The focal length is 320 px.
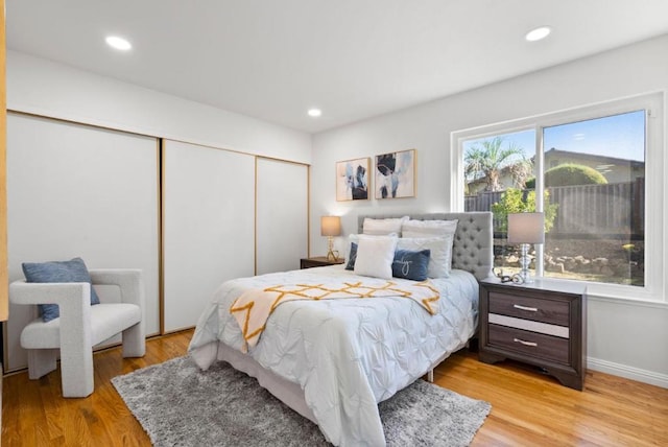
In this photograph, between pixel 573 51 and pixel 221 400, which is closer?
pixel 221 400

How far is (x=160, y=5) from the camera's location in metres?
2.02

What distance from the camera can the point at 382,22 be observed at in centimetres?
218

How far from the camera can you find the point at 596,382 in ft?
7.93

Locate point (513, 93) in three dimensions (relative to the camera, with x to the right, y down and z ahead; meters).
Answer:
(1.70, -1.23, 3.05)

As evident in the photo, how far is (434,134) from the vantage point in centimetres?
362

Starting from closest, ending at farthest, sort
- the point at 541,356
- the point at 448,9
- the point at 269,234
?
1. the point at 448,9
2. the point at 541,356
3. the point at 269,234

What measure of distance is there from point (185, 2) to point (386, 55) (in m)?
1.49

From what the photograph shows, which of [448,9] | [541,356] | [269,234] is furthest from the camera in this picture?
[269,234]

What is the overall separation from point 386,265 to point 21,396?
281 cm

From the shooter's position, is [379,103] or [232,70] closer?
[232,70]

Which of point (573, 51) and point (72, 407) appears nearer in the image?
point (72, 407)

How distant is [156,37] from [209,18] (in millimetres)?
524

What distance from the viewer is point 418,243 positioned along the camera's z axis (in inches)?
119

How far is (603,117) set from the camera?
268cm

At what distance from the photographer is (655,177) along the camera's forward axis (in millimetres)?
2416

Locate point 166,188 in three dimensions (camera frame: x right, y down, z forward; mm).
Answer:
(-1783, -372, 3424)

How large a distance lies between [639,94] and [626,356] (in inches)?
79.3

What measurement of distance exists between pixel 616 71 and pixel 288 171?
362 centimetres

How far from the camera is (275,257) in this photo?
4.49 meters

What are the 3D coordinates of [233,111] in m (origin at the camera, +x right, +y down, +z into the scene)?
(-1.24, -1.38, 3.97)

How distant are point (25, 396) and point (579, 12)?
4.48 m

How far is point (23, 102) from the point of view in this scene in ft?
8.55
